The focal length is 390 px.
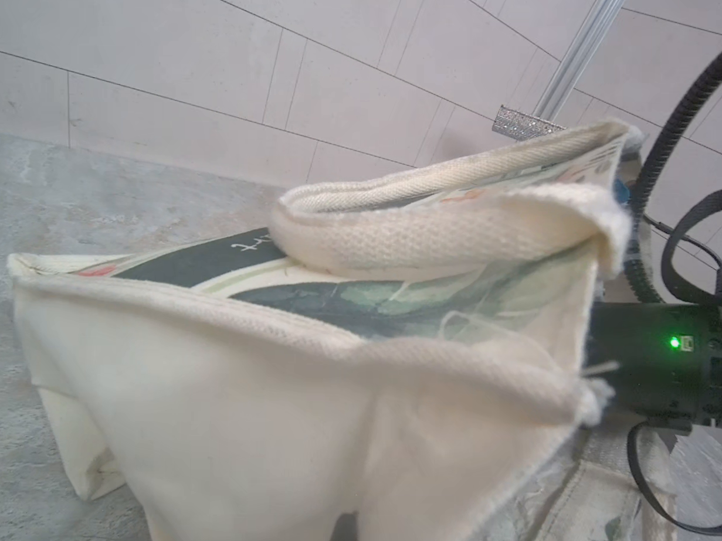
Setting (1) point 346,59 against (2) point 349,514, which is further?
(1) point 346,59

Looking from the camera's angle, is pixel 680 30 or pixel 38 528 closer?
pixel 38 528

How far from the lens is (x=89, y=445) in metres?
0.203

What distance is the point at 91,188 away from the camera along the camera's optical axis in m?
0.423

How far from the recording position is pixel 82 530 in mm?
186

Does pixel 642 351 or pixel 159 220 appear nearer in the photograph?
pixel 642 351

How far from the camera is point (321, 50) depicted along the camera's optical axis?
0.592m

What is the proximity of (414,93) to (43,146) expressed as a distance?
53.5cm

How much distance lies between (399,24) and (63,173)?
19.40 inches

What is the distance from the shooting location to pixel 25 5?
0.435m

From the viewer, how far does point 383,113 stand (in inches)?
27.19

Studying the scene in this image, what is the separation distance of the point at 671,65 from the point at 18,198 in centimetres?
96.8

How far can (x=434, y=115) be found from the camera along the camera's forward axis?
74.0 centimetres

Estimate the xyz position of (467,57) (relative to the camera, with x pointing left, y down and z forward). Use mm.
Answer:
(-186, -346, 708)

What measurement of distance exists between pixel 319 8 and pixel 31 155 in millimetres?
391

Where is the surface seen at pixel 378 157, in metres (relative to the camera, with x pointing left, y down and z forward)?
(-0.032, -0.189, 0.731)

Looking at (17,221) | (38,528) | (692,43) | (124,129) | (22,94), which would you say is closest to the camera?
(38,528)

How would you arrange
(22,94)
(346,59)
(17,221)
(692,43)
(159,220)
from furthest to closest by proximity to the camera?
1. (692,43)
2. (346,59)
3. (22,94)
4. (159,220)
5. (17,221)

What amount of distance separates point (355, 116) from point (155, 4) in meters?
0.301

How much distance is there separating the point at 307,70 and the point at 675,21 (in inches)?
25.62

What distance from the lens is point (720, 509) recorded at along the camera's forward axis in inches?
16.42

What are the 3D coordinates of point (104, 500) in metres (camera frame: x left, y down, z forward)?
(0.134, 0.114, 0.199)

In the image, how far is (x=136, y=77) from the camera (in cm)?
50.7
